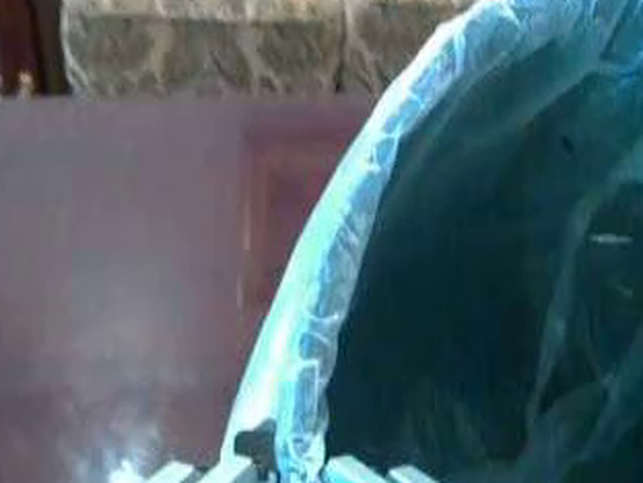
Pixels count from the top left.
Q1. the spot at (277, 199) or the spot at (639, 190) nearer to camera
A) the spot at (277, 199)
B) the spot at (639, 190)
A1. B) the spot at (639, 190)

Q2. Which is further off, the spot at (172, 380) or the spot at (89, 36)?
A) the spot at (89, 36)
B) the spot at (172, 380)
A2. A) the spot at (89, 36)

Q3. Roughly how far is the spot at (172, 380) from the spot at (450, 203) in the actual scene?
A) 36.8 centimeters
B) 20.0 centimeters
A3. A) 36.8 centimeters

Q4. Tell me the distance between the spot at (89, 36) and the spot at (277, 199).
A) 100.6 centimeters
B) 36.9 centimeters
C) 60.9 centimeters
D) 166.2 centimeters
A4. C) 60.9 centimeters

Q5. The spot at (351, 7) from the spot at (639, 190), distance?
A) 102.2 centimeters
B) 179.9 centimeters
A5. A) 102.2 centimeters

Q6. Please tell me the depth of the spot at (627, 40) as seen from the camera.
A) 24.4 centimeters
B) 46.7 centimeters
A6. A) 24.4 centimeters

